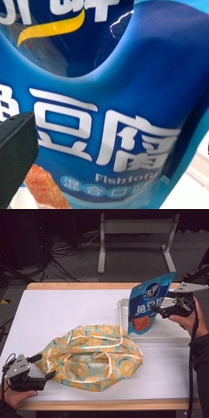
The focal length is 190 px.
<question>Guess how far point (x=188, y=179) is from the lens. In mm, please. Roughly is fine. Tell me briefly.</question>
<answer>Roughly 226 mm from the viewpoint.</answer>
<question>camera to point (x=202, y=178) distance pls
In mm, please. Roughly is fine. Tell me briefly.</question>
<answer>Depth: 223 mm.</answer>
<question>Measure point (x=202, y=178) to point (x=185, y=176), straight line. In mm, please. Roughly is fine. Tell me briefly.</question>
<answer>My estimate is 18 mm.</answer>
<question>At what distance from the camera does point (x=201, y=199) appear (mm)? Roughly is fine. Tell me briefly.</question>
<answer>Roughly 210 mm.</answer>
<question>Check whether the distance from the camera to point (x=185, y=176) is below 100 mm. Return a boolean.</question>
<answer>false</answer>
